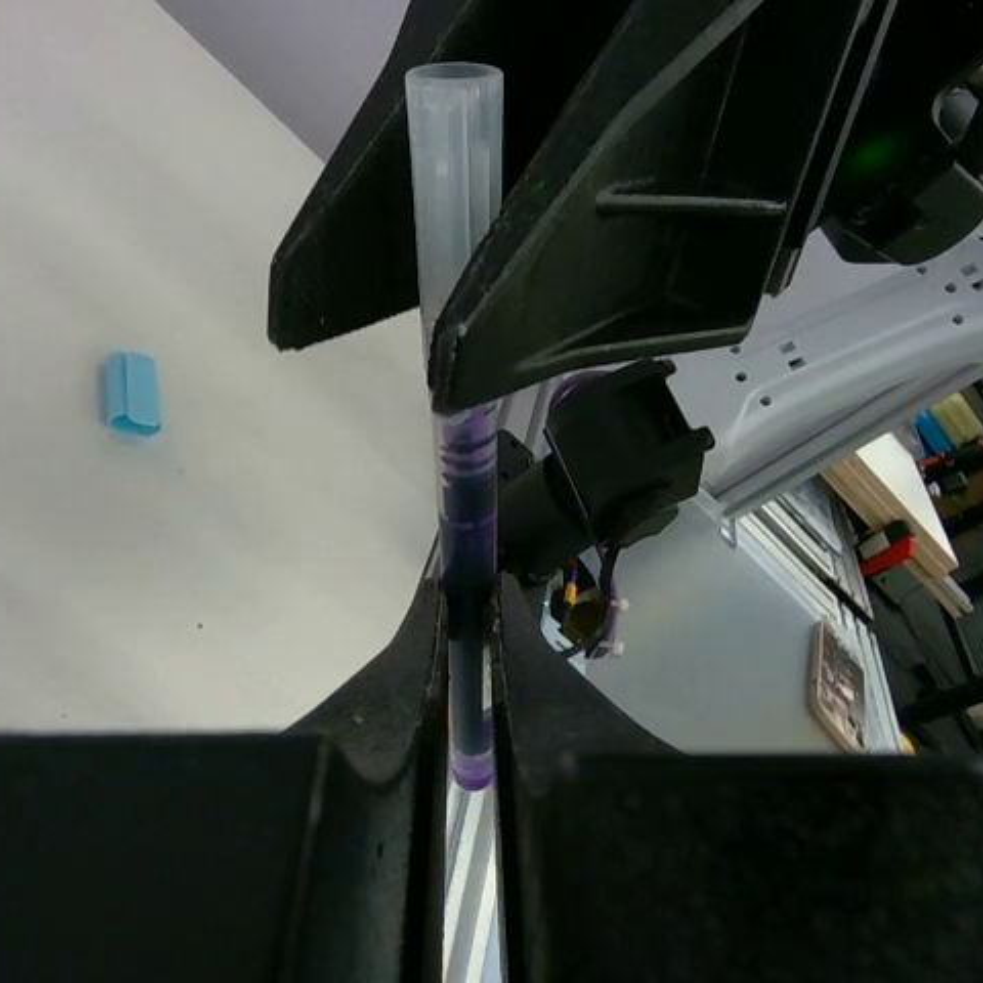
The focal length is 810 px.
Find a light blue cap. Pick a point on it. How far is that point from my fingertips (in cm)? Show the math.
Where the fingertips would meet: at (467, 596), depth ≈ 14.9 cm
Light blue cap: at (130, 369), depth ≈ 37.3 cm
Ahead = object depth - fingertip depth = 37.3 - 14.9 = 22.4 cm
Right of the fingertips ≈ -16.0 cm
Down from the fingertips ≈ -7.7 cm
Distance = √(ahead² + right² + down²) = √(22.4² + (-16.0)² + (-7.7)²) = 28.6 cm
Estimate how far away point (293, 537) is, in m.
0.410
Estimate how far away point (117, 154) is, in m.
0.471
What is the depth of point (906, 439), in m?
1.330
